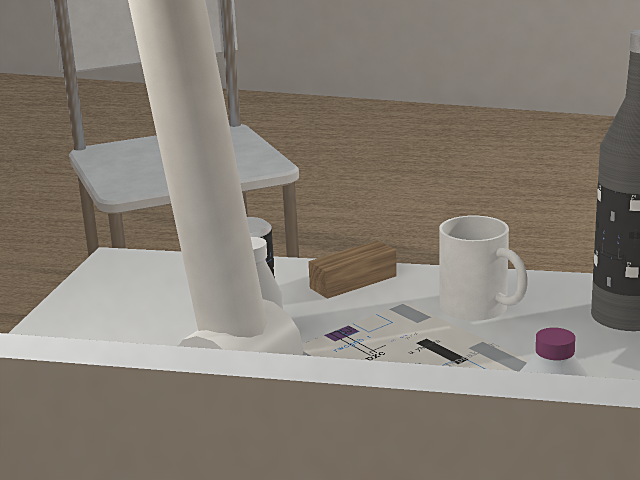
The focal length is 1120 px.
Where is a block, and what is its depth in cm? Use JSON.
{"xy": [352, 269], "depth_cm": 126.3}
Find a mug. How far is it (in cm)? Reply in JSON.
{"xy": [477, 268], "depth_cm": 116.6}
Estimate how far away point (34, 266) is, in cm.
315.4
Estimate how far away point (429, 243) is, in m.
3.179
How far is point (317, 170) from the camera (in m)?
3.815
